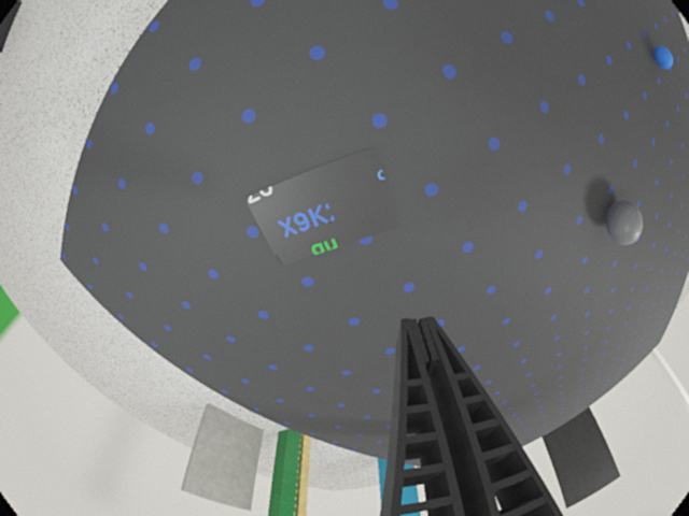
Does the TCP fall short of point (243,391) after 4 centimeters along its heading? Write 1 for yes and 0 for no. 1
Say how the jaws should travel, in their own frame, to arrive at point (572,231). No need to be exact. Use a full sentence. The TCP reaches point (572,231) after a tool-frame translation of 18 centimeters right, 0 centimeters up and 9 centimeters forward.
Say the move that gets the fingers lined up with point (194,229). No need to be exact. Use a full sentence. To aim the arm at point (194,229), jog it 13 centimeters left and 0 centimeters up.
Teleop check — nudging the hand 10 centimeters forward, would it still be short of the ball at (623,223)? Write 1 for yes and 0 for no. 0
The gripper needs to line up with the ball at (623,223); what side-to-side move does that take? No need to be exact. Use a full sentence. Laterally, the ball at (623,223) lies away from the gripper tips by 21 centimeters right.
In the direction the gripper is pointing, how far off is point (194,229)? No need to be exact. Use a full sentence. The axial distance from the jaws to point (194,229) is 9 centimeters.
